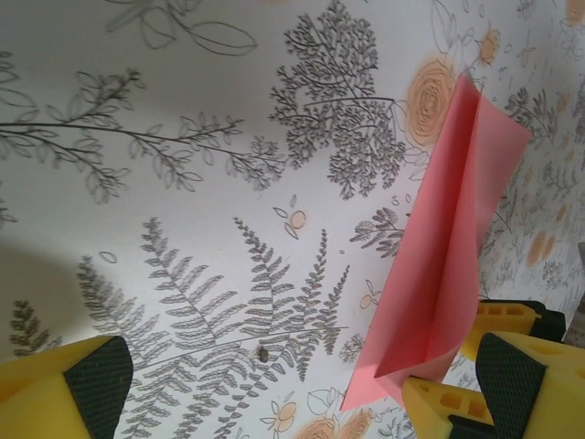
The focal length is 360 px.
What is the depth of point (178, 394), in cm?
13.0
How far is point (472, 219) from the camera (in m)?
0.207
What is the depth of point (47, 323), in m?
0.095
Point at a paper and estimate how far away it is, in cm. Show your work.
Location: (448, 238)
Edge pixels: (395, 398), (497, 110)
Span in the image = sqrt((497 - 395)^2 + (398 - 110)^2) = 306 px
Physical span: about 18.7 cm
Depth = focal length * physical span / span in the image = 360 * 18.7 / 306 = 22.0 cm
